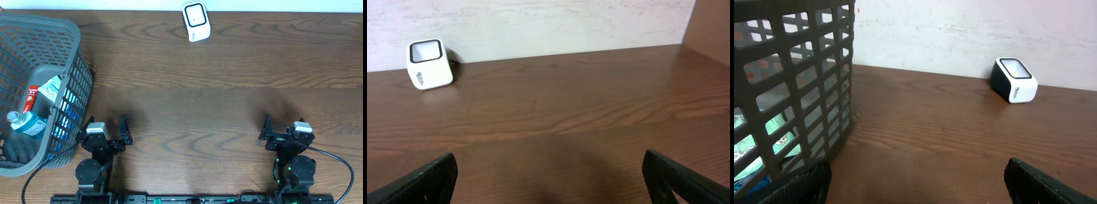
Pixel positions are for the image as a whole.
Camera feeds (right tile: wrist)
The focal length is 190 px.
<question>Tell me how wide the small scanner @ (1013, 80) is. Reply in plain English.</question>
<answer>It measures about 6 inches.</answer>
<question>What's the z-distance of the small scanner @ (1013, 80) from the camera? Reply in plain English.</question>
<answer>I'd estimate 18 inches.</answer>
